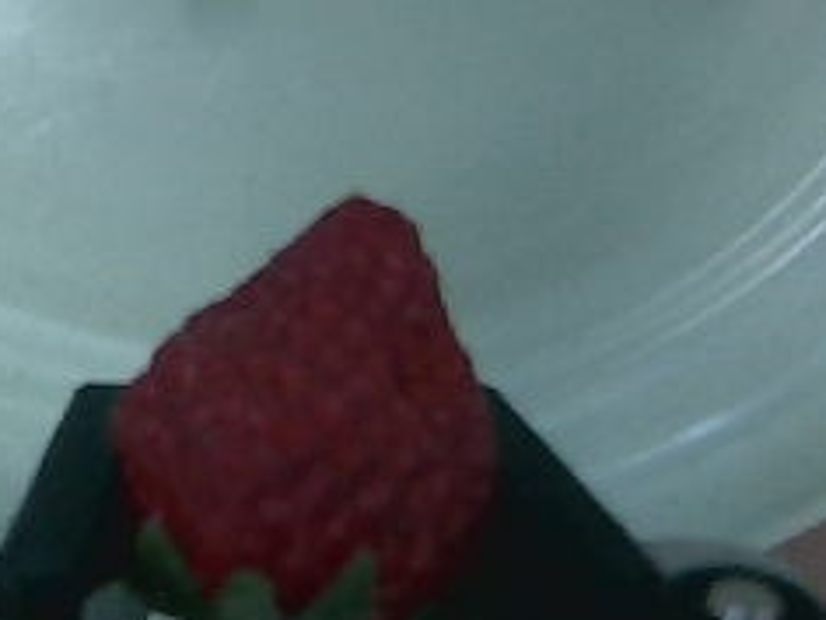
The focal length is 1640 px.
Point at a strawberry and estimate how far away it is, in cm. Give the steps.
Position in the image: (306, 436)
Endpoints: (149, 372), (492, 484)
Apparent size = √((492 − 149)² + (484 − 372)²) = 361 px
True size ≈ 2.9 cm
Depth = focal length × true size ÷ apparent size = 1640 × 2.9 ÷ 361 = 13.2 cm
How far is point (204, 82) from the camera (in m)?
0.183
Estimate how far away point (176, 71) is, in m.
0.182
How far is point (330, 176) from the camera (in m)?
0.190
